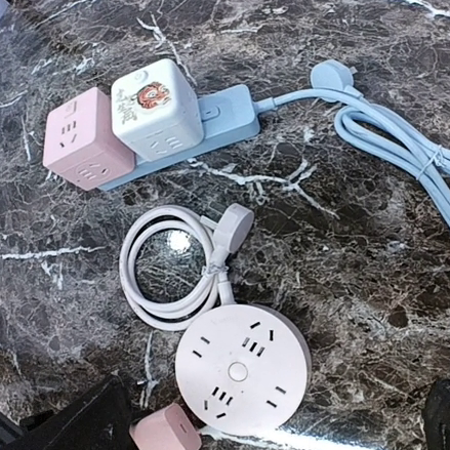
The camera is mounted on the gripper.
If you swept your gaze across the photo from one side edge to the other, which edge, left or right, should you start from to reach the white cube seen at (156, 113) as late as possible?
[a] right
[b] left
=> a
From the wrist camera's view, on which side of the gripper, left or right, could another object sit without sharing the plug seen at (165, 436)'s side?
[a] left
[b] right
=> b
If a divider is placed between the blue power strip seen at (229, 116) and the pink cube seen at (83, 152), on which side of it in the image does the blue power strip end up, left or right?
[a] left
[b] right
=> b
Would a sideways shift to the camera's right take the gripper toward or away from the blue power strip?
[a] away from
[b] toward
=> a
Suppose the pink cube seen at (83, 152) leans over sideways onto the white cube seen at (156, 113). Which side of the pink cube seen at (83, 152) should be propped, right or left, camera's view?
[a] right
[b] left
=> a
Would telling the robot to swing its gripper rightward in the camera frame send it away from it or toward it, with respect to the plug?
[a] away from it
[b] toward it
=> a
